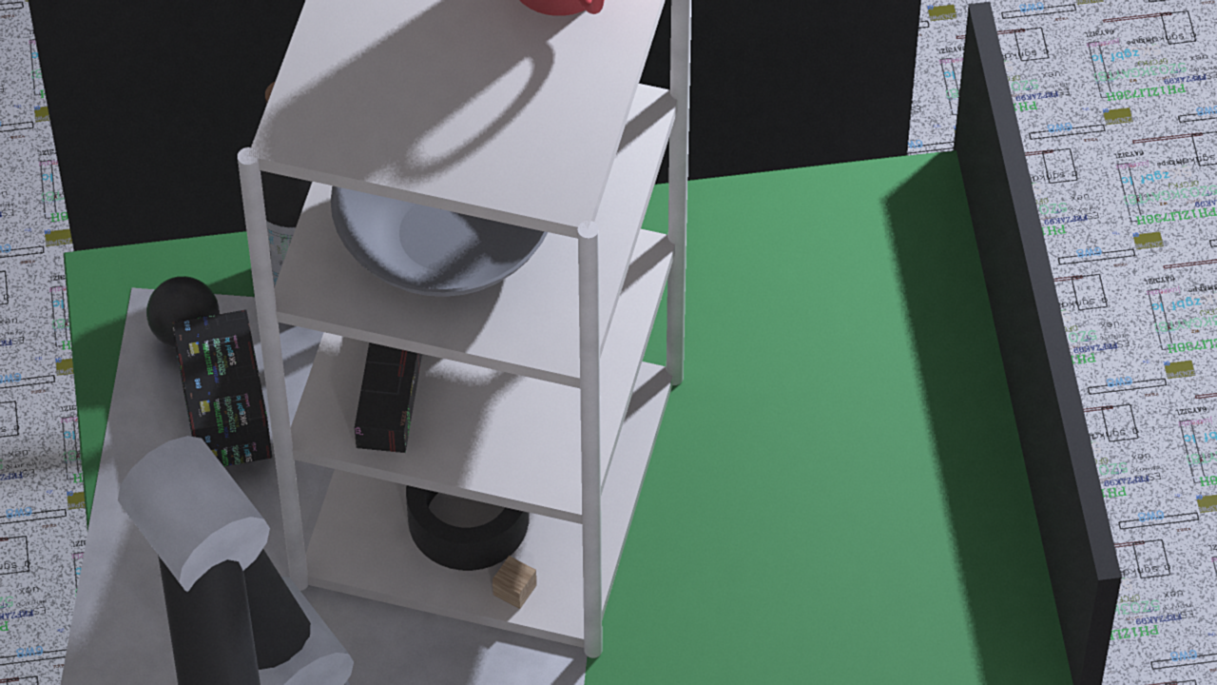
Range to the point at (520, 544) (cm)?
403 cm
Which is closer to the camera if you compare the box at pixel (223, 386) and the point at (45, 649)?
The box at pixel (223, 386)
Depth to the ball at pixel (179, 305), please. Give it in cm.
411 cm
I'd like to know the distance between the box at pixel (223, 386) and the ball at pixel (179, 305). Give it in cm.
10 cm
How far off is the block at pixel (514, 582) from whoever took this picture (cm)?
397 cm
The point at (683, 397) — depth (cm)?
413 cm
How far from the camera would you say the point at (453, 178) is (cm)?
346 cm
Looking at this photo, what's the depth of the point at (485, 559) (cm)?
400 cm
